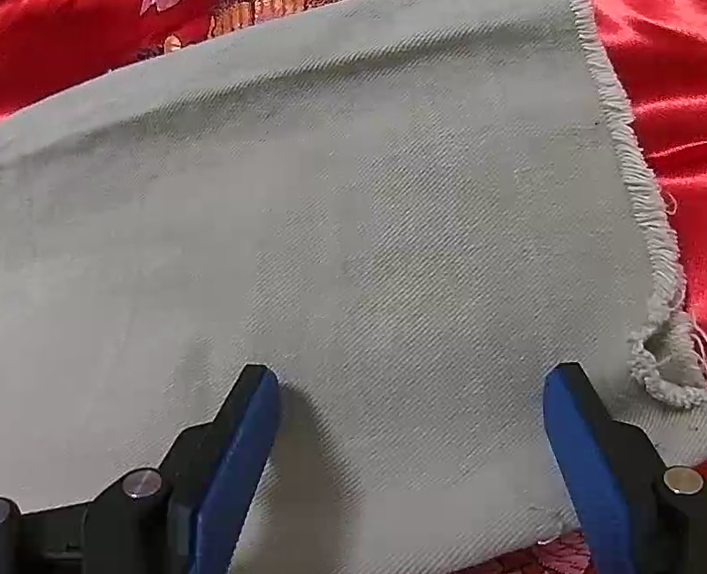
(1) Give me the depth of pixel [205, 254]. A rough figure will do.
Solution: That's 15 cm.
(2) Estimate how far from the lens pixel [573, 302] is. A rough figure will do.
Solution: Estimated at 12 cm.
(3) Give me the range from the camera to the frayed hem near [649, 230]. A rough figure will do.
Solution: Roughly 13 cm from the viewpoint.
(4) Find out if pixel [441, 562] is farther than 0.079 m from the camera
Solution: Yes
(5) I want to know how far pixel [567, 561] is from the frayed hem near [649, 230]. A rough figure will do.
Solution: They're about 8 cm apart.
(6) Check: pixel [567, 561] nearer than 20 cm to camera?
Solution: Yes
